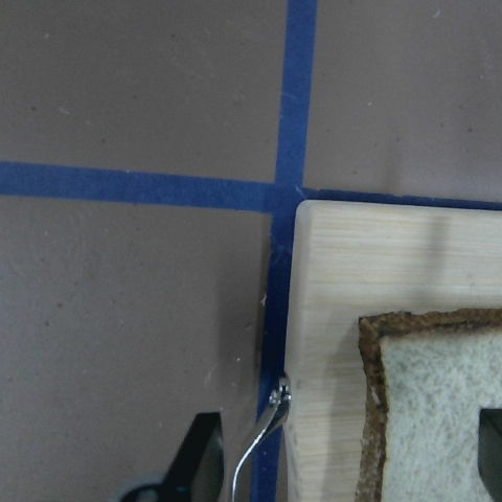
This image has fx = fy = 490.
Give the straight-line distance between the wooden cutting board at (366,258) and the tool tip. In cm, please. Roughly is fine. Just the number.
Answer: 6
